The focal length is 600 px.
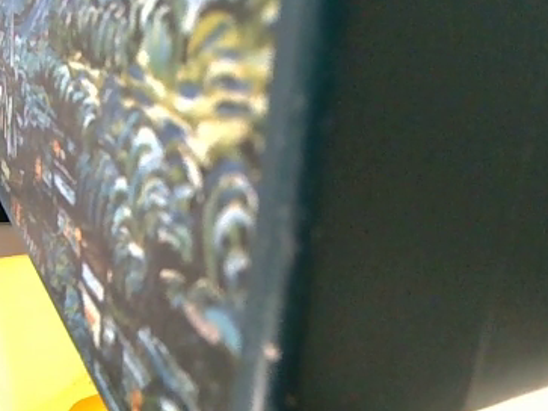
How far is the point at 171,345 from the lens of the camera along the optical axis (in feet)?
0.181

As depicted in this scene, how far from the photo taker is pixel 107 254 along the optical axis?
6.6cm

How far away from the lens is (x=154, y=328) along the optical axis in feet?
0.189

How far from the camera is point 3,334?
0.348ft

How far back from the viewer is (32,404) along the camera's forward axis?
102 millimetres

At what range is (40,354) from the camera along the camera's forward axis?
0.105 metres
